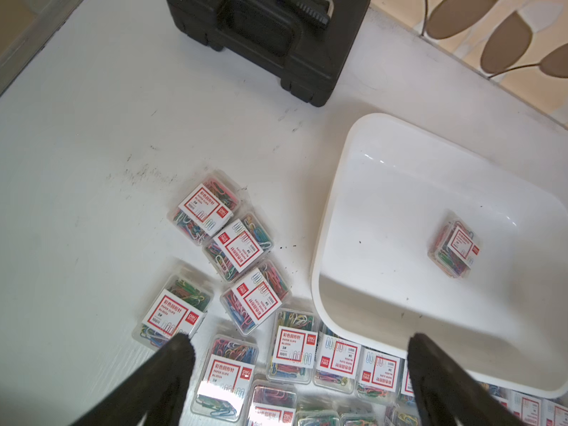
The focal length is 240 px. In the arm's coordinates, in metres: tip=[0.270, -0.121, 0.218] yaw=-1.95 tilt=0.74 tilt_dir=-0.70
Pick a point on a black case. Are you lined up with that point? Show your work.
Black case: at (260, 28)
Spot straight below the gripper: (256, 298)
Gap right in the image: about -0.010 m
Gap up in the image: about 0.322 m
Image right, in the arm's axes = (cos(yaw), sin(yaw)) = (cos(-1.95), sin(-1.95)) = (-0.370, -0.929)
Image up, in the arm's axes = (-sin(yaw), cos(yaw)) = (0.929, -0.370)
Move = gap right * image right + gap up * image up = -0.010 * (-0.370, -0.929) + 0.322 * (0.929, -0.370) = (0.303, -0.110) m
Target = tip + move = (0.270, -0.121) + (0.303, -0.110) = (0.573, -0.231) m
Length of the move = sqrt(0.303^2 + (-0.110)^2) = 0.322 m
Lined up (within 0.02 m)? 0.322 >= 0.02, so no
